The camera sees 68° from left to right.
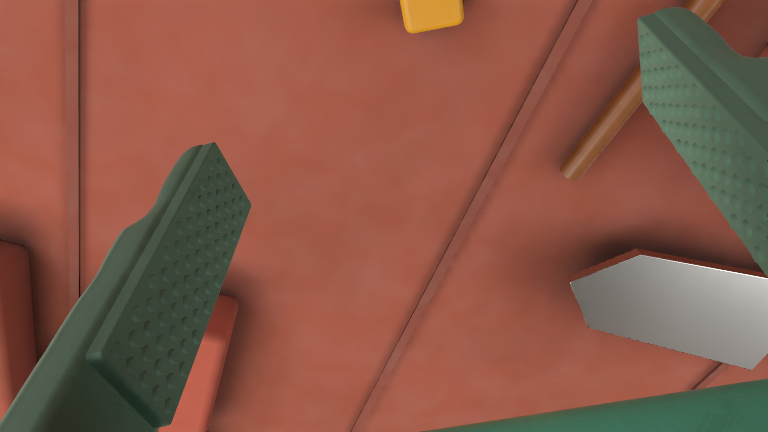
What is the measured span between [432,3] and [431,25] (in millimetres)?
13

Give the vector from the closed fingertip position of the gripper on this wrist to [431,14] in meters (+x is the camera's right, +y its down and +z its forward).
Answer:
(0.019, -0.095, 0.193)

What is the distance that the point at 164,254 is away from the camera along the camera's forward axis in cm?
11.7

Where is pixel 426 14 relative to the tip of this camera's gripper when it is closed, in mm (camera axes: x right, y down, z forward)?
(16, -95, 193)

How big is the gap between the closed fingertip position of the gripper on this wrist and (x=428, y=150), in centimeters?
27.7

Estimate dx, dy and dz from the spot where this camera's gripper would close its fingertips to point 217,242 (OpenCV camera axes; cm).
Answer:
(-4.9, 3.0, -0.6)

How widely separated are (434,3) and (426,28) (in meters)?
0.015

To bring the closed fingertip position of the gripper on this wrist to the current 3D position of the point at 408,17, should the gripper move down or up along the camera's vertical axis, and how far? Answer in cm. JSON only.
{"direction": "up", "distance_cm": 9.4}

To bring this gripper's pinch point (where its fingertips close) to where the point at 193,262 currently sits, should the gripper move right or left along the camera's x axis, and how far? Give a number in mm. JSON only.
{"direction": "left", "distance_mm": 51}

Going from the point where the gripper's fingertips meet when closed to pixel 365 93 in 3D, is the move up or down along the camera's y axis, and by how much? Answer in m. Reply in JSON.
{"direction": "up", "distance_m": 0.061}

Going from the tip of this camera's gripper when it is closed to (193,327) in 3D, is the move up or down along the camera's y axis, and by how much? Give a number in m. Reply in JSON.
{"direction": "down", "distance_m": 0.047}

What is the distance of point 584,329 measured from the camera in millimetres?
529

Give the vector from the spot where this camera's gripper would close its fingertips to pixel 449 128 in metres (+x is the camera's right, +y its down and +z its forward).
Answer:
(0.037, -0.039, 0.263)

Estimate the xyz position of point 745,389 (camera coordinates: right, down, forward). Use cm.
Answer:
(2.8, 1.3, 4.4)

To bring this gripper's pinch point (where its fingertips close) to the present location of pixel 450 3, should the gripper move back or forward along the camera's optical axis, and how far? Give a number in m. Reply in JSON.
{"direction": "forward", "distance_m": 0.189}

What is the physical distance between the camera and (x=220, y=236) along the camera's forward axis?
0.141m

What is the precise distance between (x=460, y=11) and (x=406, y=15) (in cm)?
3.2

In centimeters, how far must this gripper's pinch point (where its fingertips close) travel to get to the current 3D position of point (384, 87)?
25.4

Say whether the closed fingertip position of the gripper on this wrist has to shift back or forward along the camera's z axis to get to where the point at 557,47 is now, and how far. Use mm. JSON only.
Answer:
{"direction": "forward", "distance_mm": 221}

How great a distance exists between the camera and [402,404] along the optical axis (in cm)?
61.0
